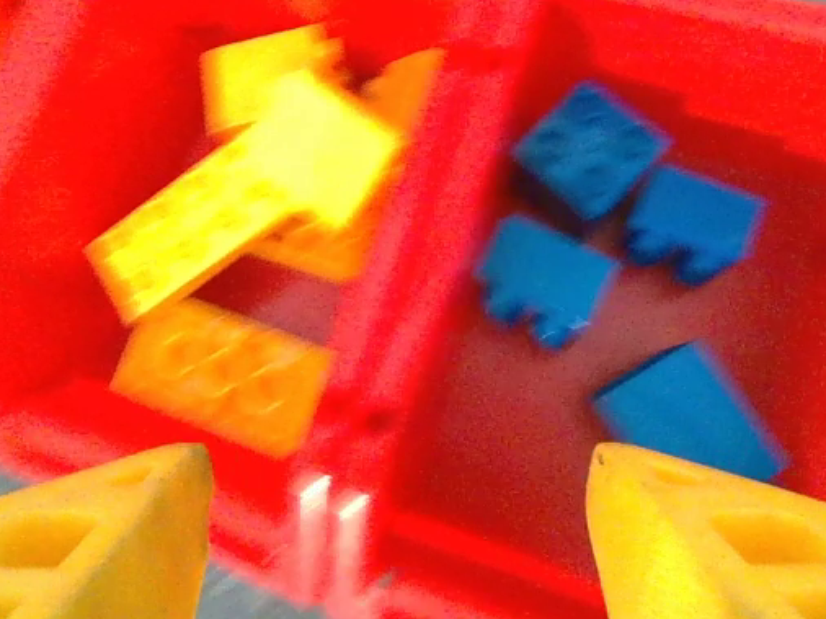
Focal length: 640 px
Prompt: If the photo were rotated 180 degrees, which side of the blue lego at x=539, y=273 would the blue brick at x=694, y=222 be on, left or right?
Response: left

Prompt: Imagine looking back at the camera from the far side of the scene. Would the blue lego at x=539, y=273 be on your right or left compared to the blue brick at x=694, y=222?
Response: right

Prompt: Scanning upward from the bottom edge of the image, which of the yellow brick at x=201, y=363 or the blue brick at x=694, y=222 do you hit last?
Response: the blue brick

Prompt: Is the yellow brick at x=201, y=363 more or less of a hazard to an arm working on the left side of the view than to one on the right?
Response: more

